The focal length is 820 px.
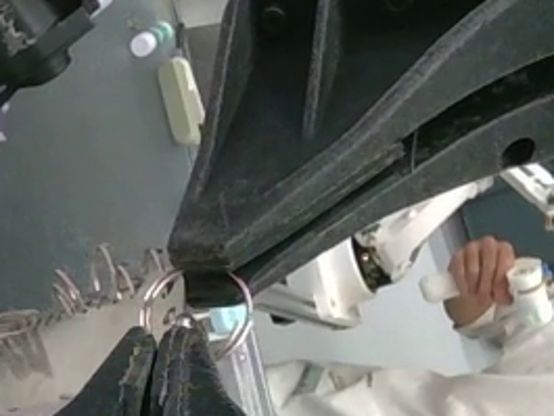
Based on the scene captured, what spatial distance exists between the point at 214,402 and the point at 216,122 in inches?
3.52

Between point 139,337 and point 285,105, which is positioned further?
point 285,105

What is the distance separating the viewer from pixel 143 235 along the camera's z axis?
0.798 m

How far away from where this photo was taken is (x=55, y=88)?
0.735 metres

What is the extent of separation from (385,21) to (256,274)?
71 mm

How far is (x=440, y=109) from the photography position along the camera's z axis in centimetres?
17.4

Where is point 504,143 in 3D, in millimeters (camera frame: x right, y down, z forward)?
(50, -14, 187)

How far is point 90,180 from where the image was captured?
73.9cm

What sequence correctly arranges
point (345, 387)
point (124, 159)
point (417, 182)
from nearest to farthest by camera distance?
point (417, 182)
point (124, 159)
point (345, 387)

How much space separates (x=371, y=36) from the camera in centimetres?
19.5

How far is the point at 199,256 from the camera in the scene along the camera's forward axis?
0.517 feet

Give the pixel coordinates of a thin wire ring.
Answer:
(214, 295)

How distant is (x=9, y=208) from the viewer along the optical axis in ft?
1.999

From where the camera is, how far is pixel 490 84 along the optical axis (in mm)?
187

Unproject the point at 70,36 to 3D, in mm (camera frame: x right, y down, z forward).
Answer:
(-124, -102, 484)

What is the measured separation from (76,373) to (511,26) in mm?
116

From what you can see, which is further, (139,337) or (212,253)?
(212,253)

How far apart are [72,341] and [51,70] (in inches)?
13.74
